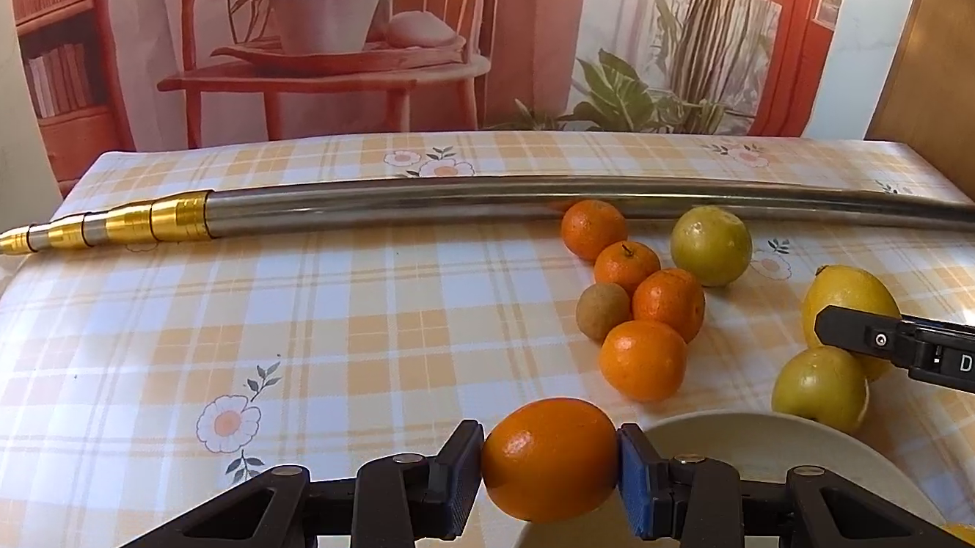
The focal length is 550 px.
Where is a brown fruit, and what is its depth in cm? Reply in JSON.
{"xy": [602, 306], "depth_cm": 25.6}
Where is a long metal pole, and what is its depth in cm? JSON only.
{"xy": [191, 216], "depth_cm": 27.3}
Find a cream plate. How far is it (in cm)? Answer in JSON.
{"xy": [594, 547], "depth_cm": 17.4}
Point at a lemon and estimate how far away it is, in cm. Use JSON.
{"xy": [822, 385], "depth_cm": 21.1}
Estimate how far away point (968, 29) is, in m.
0.465
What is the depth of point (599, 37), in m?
0.667
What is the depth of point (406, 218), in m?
0.310
